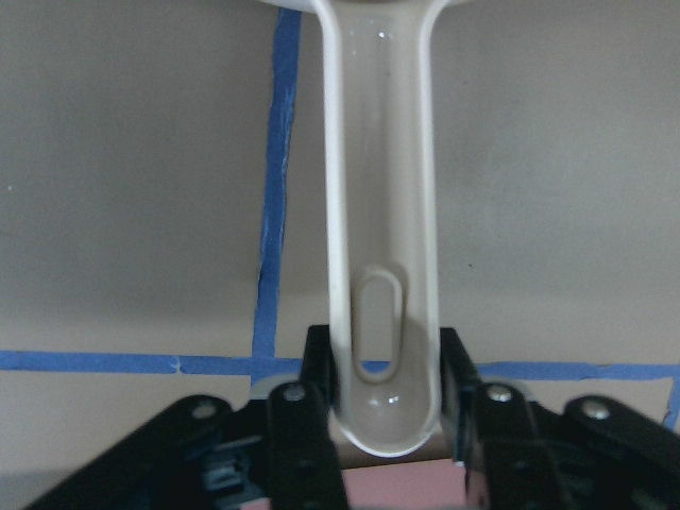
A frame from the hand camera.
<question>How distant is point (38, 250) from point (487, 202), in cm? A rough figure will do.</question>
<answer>approx 20 cm</answer>
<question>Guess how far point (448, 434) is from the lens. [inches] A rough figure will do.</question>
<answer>About 5 in.</answer>
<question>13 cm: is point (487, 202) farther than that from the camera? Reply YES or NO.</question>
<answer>YES</answer>
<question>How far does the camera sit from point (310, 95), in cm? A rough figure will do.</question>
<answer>Somewhere near 21 cm.</answer>
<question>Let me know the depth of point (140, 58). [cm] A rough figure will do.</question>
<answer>I'd say 20 cm.</answer>
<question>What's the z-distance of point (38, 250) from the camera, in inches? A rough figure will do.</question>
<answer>Around 8 in.</answer>
